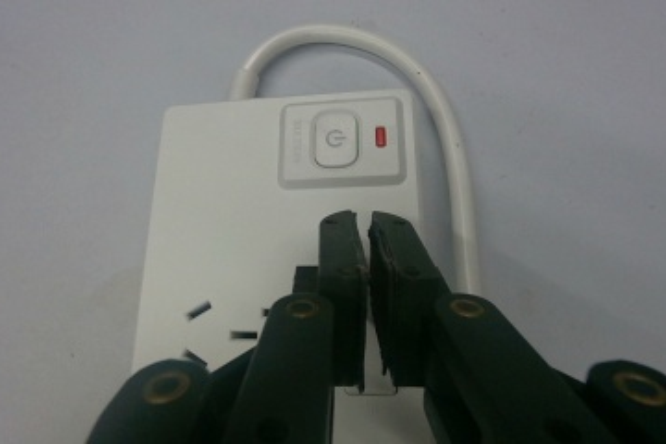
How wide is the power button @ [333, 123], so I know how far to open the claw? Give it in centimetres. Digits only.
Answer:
1.4
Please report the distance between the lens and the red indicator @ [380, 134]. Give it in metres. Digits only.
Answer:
0.122
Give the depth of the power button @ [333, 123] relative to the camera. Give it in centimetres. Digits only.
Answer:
12.6
